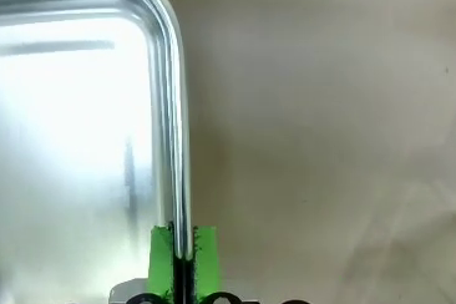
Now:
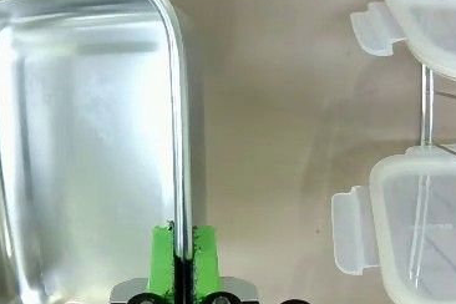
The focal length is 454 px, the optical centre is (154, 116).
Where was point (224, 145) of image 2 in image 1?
[228, 206]
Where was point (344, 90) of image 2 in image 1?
[436, 129]
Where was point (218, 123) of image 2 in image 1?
[222, 168]
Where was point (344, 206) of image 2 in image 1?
out of view
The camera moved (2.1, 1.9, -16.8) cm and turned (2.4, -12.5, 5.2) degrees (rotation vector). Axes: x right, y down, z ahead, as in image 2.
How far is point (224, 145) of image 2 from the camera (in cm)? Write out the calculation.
Same point in image 1: (228, 206)
Lens distortion: small
Without the rotation = (228, 206) rotated by (-2.4, 12.5, -5.2) degrees = (346, 220)
Disparity in x = 346 - 224 = 122 px
Pixels from centre = 346 - 154 = 192 px
Depth = (focal length * move right - pixels from centre * move ahead) / disparity = (454 * 2.1 - 192 * (-16.8)) / 122 = (953.4 - (-3225.6)) / 122 = 4179 / 122 = 34.3 cm
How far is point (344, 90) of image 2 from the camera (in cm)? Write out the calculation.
Same point in image 1: (436, 129)
Lens distortion: too large to triangulate
Depth ≈ 31.1 cm
